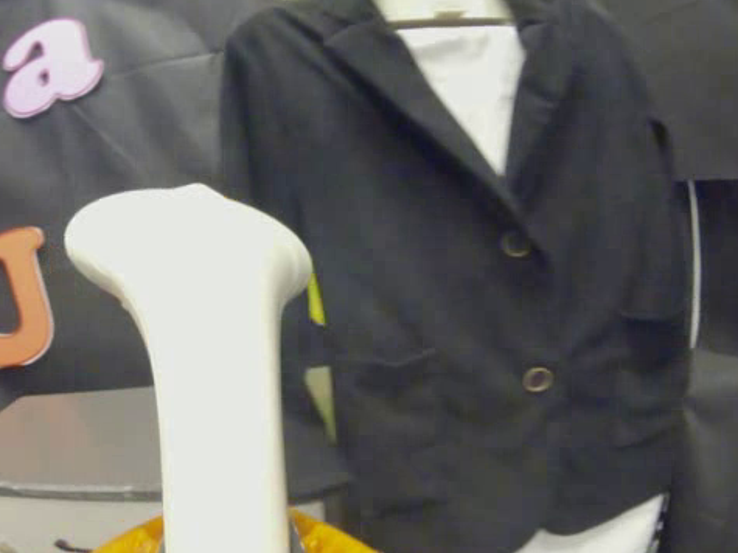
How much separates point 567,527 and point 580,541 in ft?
0.114

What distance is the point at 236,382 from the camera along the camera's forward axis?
0.389 feet

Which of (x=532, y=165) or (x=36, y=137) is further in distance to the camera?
(x=36, y=137)

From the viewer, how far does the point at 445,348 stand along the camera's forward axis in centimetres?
37.1

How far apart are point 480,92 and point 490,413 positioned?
29.7 cm

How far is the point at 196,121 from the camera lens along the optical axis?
0.753 metres

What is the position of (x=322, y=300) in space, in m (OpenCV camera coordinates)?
(-0.036, 0.021, 0.390)

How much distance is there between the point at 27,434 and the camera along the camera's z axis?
18.87 inches

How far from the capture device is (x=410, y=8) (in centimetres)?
39.7

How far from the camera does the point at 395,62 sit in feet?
1.203

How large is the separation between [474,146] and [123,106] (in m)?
0.639

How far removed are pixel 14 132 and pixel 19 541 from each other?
755 mm

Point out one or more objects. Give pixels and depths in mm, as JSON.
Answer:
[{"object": "steamer", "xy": [215, 480], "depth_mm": 103}, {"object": "white shirt", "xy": [479, 84], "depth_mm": 391}, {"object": "jacket", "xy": [488, 280], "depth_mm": 381}, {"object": "grey cabinet", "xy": [70, 457], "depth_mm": 422}]

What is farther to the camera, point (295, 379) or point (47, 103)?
point (47, 103)

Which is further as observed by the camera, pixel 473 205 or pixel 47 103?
pixel 47 103

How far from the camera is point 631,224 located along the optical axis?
39.2cm

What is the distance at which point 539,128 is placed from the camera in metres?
0.374

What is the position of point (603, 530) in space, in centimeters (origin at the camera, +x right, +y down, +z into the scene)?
(24.7, 26.1, 38.1)
